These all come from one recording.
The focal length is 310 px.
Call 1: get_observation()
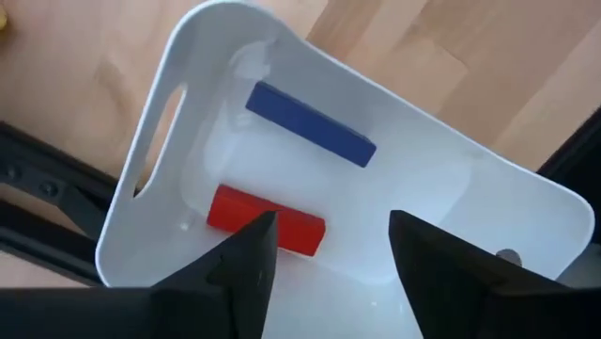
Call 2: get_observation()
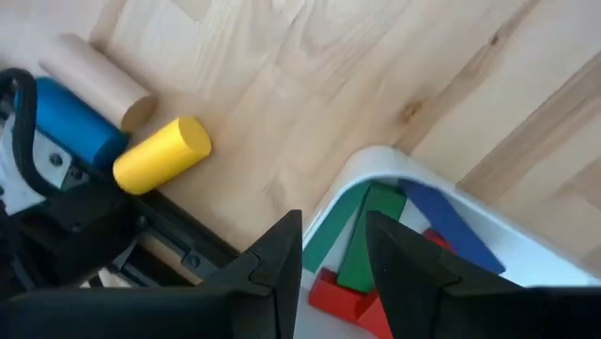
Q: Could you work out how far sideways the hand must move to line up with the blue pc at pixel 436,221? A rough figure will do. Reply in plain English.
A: The off-center distance of the blue pc at pixel 436,221 from the gripper centerline is 7 cm to the right.
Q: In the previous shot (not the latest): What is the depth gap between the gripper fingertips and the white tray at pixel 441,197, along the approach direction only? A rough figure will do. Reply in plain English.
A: Along the gripper's pointing direction, the white tray at pixel 441,197 lies ahead of the fingertips by 10 cm.
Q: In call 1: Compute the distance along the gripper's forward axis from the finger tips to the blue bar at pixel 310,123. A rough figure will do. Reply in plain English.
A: The forward distance from the fingertips along the gripper's axis to the blue bar at pixel 310,123 is 9 cm.
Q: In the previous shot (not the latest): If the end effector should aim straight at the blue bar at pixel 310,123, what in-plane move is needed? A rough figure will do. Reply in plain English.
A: In the wrist camera view, aligning the jaws with the blue bar at pixel 310,123 takes a move of 1 cm to the left and 2 cm up.
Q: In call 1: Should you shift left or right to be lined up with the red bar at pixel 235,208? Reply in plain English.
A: Compared with the jaws, the red bar at pixel 235,208 is off to the left.
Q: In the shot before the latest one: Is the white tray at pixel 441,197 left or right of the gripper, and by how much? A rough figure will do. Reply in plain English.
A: Measured left/right from the fingertips, the white tray at pixel 441,197 sits 9 cm to the right.
